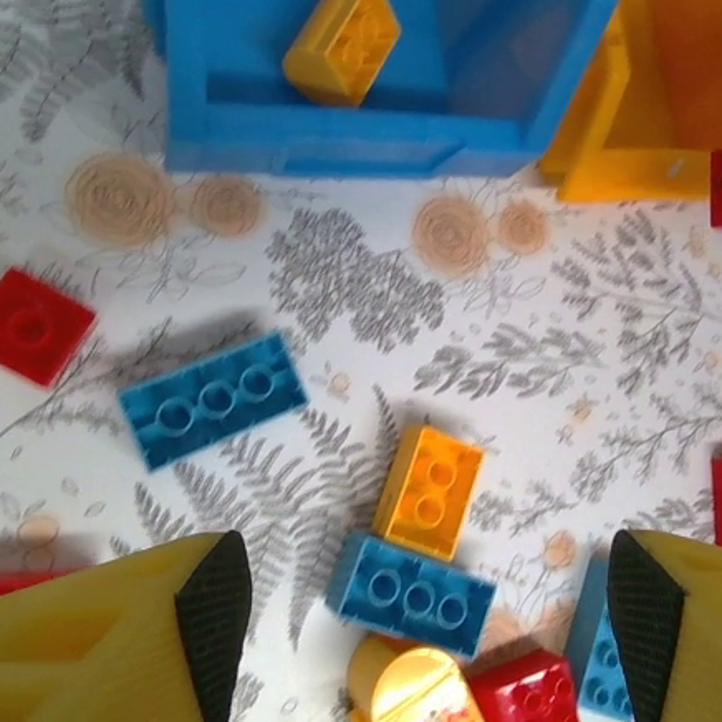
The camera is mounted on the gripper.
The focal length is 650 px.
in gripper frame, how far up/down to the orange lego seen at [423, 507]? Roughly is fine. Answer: It's 12 centimetres down in the gripper's frame.
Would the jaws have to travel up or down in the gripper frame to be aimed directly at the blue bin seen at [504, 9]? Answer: Move up.
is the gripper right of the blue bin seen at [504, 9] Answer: no
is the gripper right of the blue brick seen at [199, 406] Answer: yes
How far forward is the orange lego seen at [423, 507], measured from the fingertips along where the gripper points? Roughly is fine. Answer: About 14 centimetres.
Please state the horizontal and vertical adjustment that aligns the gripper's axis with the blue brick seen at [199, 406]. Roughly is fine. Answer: Go 8 centimetres left and 6 centimetres down.
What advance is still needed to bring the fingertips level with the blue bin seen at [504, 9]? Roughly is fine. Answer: I'd say 24 centimetres.
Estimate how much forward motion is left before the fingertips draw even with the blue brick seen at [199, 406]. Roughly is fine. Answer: 13 centimetres more.
